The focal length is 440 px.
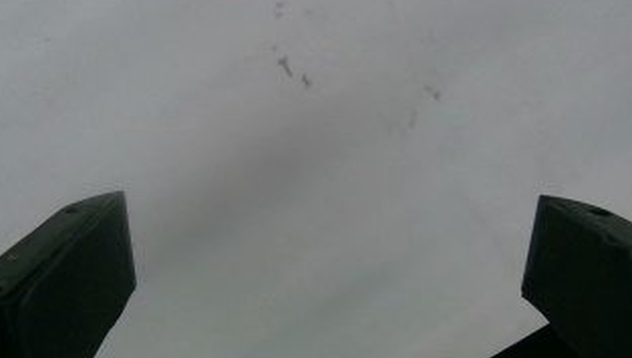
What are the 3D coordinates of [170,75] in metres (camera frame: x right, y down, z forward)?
(-0.056, -0.039, 0.162)

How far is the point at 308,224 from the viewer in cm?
18.4

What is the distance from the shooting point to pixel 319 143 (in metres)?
0.177

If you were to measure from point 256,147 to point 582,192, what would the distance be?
0.143m

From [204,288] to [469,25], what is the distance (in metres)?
0.152

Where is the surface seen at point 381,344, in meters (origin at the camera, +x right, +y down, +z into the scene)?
(0.029, 0.076, 0.200)

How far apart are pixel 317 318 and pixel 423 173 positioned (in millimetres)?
78

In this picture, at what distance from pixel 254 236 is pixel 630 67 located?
17.0 centimetres

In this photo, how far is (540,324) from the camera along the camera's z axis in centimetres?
21.0

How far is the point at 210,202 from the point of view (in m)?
0.175

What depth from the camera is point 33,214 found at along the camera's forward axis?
6.51 inches

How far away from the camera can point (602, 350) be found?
0.078m

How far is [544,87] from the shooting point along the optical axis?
0.609 ft

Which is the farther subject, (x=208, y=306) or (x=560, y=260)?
(x=208, y=306)

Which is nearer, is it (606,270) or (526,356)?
(606,270)

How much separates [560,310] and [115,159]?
0.498 ft

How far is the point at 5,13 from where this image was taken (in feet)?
0.490

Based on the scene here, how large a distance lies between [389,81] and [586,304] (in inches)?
4.49

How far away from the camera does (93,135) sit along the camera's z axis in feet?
0.534

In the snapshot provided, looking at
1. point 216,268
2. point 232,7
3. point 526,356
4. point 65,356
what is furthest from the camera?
point 526,356

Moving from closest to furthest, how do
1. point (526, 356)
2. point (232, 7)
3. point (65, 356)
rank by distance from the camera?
point (65, 356), point (232, 7), point (526, 356)

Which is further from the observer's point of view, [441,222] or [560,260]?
[441,222]

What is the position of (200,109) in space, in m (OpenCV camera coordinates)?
(-0.045, -0.027, 0.167)
